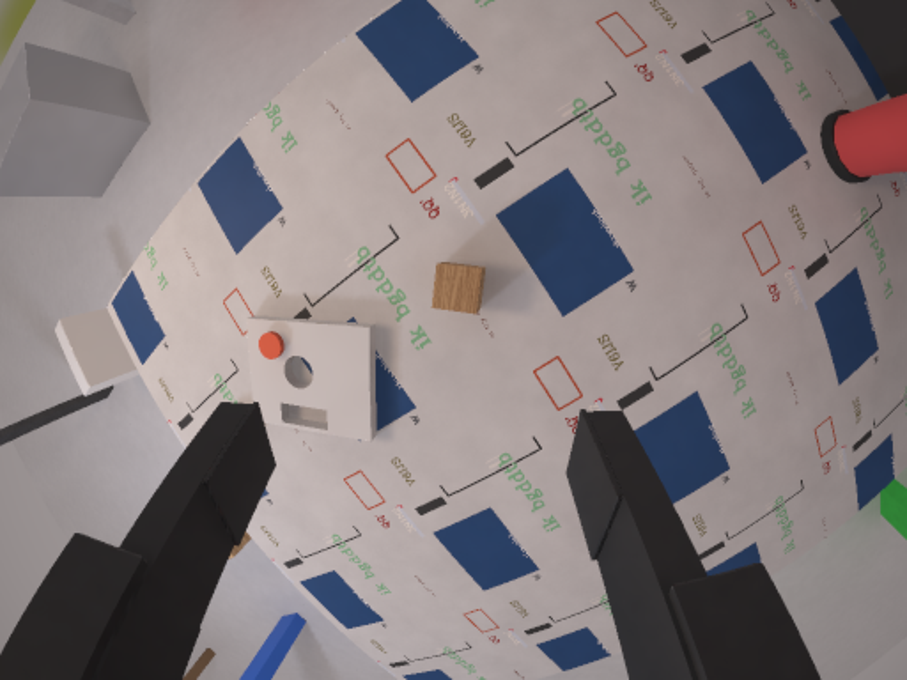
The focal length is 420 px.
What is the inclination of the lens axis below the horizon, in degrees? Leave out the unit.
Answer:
74
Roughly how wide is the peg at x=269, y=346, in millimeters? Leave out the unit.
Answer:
31
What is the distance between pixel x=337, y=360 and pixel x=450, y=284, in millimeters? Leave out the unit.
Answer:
157
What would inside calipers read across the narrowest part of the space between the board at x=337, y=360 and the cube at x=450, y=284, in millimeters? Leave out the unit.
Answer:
76
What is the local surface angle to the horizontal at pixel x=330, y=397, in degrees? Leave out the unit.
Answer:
0
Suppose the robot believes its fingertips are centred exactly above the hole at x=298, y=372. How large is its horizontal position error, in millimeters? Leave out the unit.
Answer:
237
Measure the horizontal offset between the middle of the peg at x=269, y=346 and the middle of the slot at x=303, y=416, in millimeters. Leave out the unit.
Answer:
92
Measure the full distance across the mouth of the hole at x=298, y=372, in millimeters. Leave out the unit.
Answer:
40
